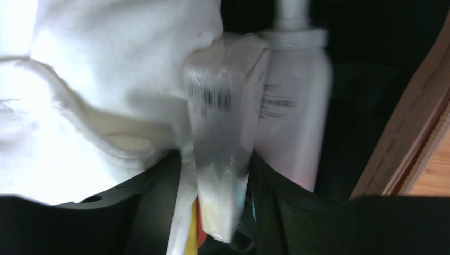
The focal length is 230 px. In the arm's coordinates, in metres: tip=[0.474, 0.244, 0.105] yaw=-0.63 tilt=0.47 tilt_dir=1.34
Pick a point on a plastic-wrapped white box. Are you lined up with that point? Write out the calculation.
Plastic-wrapped white box: pixel (225, 133)
Going straight down, the gripper lands at: (213, 156)
Error right in the picture: about 0.013 m
Error up in the picture: about 0.032 m
Picture right, in the arm's axes = (cos(yaw), sin(yaw)) = (cos(-0.63), sin(-0.63)) = (0.808, -0.589)
Picture up, in the arm's axes = (-sin(yaw), cos(yaw)) = (0.589, 0.808)
Move = error right * picture right + error up * picture up = 0.013 * (0.808, -0.589) + 0.032 * (0.589, 0.808) = (0.029, 0.018) m
Target = tip + move = (0.474, 0.244) + (0.029, 0.018) = (0.503, 0.262) m
Length of the move = sqrt(0.029^2 + 0.018^2) = 0.034 m
Lined up (within 0.02 m)? 0.034 >= 0.02, so no
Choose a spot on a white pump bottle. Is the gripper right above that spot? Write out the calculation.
White pump bottle: pixel (292, 106)
Going straight down, the gripper lands at: (213, 156)
Error right in the picture: about 0.043 m
Error up in the picture: about 0.041 m
Picture right, in the arm's axes = (cos(yaw), sin(yaw)) = (cos(-0.63), sin(-0.63)) = (0.808, -0.589)
Picture up, in the arm's axes = (-sin(yaw), cos(yaw)) = (0.589, 0.808)
Move = error right * picture right + error up * picture up = 0.043 * (0.808, -0.589) + 0.041 * (0.589, 0.808) = (0.059, 0.008) m
Target = tip + move = (0.474, 0.244) + (0.059, 0.008) = (0.533, 0.252) m
Length of the move = sqrt(0.059^2 + 0.008^2) = 0.060 m
Lined up (within 0.02 m)? 0.060 >= 0.02, so no
